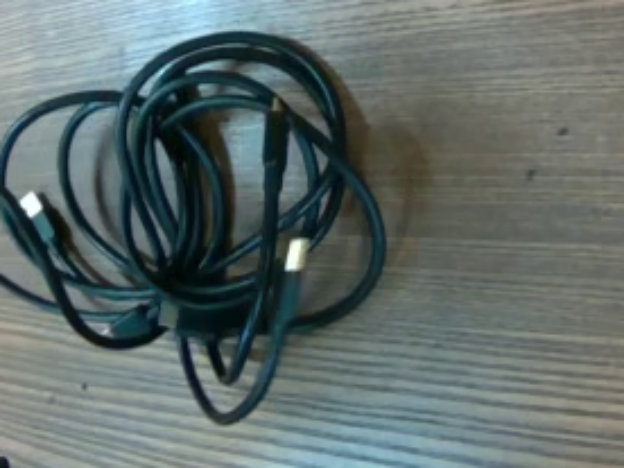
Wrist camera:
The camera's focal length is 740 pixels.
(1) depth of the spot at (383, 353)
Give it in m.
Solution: 0.315 m
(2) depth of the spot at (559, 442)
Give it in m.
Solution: 0.283 m
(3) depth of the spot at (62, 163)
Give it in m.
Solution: 0.386 m
